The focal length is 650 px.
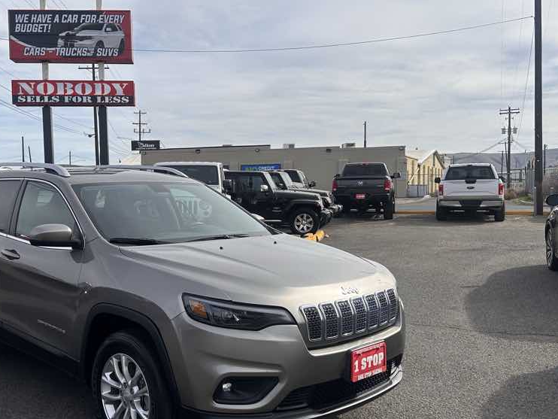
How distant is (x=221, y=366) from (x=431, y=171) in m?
80.5

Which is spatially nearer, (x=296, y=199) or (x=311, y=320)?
(x=311, y=320)

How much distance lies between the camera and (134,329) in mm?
3733

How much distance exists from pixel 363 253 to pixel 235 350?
10.2 metres

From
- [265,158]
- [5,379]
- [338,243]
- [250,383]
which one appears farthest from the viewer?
[265,158]

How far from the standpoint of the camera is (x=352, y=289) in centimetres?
380

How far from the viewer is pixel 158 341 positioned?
3474mm

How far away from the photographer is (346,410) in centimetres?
365

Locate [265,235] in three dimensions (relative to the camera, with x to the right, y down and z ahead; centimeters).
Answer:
(-11, 20, 492)

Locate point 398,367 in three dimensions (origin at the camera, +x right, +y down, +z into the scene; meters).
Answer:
(0.74, 0.99, 4.14)

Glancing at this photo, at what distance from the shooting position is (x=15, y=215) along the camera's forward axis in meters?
4.90

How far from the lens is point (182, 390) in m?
3.40

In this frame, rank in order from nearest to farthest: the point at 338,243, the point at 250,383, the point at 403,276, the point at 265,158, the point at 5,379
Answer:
1. the point at 250,383
2. the point at 5,379
3. the point at 403,276
4. the point at 338,243
5. the point at 265,158

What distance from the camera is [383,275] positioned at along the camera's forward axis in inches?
167

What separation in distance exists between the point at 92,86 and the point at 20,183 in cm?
1875

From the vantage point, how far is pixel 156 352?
356cm

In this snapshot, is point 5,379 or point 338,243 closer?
point 5,379

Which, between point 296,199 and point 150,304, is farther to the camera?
point 296,199

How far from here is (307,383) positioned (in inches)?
136

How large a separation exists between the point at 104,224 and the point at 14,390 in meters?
1.64

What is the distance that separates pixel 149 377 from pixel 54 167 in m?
2.17

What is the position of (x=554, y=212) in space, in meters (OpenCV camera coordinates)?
(4.14, 0.05, 10.25)

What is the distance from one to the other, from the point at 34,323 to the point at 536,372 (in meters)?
3.96
